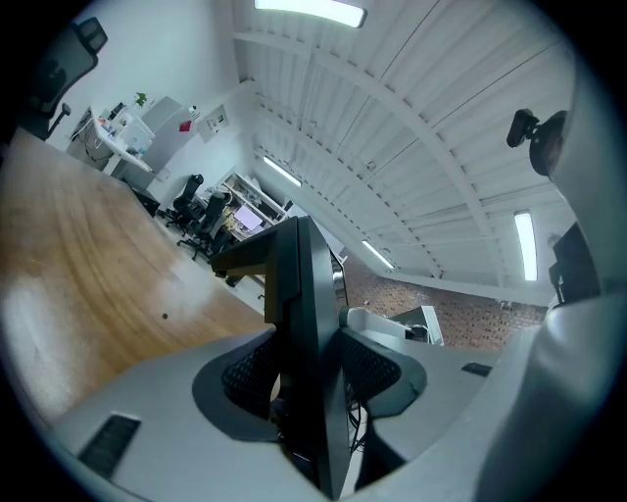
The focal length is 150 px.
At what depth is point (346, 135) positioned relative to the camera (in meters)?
1.745

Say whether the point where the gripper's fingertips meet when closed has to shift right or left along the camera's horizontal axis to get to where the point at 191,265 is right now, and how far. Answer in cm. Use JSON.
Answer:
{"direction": "left", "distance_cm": 44.6}

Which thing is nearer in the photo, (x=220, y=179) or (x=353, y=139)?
(x=353, y=139)

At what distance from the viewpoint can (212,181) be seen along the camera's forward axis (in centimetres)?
272.1

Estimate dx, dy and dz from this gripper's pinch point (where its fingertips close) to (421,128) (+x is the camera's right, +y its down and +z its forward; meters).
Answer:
(1.020, -1.172, 0.866)

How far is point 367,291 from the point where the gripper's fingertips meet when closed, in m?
4.779

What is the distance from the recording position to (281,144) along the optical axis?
2.788 metres

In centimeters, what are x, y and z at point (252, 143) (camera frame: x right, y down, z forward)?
(-147.5, -251.2, 300.1)

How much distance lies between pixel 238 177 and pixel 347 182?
2732 mm

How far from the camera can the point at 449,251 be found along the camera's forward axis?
208.2 cm

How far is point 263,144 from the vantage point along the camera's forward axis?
319.0 cm

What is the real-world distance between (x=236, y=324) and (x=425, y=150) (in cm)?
212.0

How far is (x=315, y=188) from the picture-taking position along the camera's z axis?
140.75 inches

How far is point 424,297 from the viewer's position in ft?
8.585

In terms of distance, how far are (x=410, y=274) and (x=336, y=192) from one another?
2787 mm

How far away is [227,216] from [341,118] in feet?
6.963

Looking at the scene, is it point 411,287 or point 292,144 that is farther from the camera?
point 411,287

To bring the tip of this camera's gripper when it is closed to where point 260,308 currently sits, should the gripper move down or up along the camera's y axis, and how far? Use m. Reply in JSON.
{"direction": "down", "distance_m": 0.919}

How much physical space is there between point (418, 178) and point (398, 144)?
0.519 m

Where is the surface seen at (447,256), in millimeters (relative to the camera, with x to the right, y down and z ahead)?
(2528, 179, 2210)

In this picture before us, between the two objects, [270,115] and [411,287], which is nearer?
[270,115]

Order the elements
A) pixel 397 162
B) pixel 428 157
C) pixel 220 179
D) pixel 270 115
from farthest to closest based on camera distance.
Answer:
pixel 220 179
pixel 270 115
pixel 397 162
pixel 428 157

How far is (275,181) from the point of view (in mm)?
3749

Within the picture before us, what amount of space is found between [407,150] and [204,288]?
215.8cm

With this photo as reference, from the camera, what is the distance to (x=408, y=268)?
3596 mm

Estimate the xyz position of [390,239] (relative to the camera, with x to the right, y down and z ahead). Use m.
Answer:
(1.805, -0.169, 3.206)

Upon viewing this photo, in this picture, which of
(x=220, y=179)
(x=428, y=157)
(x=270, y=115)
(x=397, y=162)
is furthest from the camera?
(x=220, y=179)
